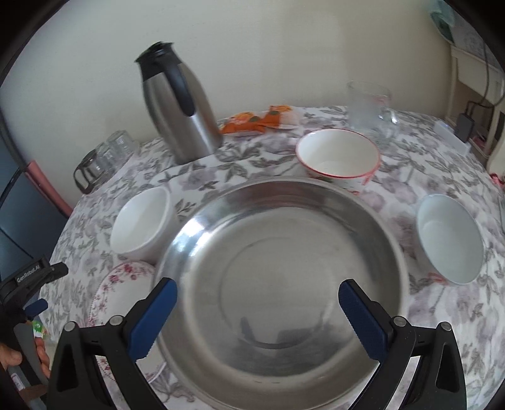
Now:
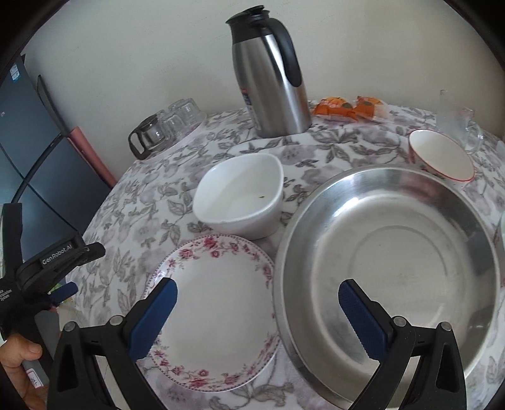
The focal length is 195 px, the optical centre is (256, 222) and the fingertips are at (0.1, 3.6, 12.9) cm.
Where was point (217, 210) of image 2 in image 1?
[134, 239]
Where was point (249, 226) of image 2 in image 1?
[146, 254]
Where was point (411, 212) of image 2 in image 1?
[290, 220]
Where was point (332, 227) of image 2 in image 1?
[207, 247]
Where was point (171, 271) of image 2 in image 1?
[106, 293]
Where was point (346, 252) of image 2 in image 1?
[218, 268]
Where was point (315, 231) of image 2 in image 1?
[189, 253]
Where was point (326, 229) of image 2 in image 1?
[201, 249]
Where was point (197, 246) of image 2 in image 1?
[120, 271]
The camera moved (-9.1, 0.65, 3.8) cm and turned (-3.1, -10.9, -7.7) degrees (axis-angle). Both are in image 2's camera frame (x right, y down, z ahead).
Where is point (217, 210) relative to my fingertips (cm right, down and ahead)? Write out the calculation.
In image 1: (134, 239)
Lens distortion: too large to triangulate
Depth by eye ~ 26.5 cm
Right of the camera = (x - centre x) * depth / focal length = (217 - 256) * 26.5 / 195 = -5.3 cm
Down from the camera = (y - centre y) * depth / focal length = (210 - 222) * 26.5 / 195 = -1.6 cm
Offset = (right, down, depth) - fingertips = (-5.3, -1.6, 26.5) - (0.1, 3.6, 12.9) = (-5.4, -5.2, 13.6) cm
Between the fingers? no
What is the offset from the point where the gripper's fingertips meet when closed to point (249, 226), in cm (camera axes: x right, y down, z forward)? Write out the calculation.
In image 1: (146, 254)
Lens distortion: too large to triangulate
Depth by eye ~ 20.4 cm
Right of the camera = (x - centre x) * depth / focal length = (249 - 256) * 20.4 / 195 = -0.7 cm
Down from the camera = (y - centre y) * depth / focal length = (226 - 222) * 20.4 / 195 = 0.4 cm
Offset = (right, down, depth) - fingertips = (-0.7, 0.4, 20.4) - (0.1, 3.6, 12.9) = (-0.8, -3.2, 7.5) cm
Between the fingers? no
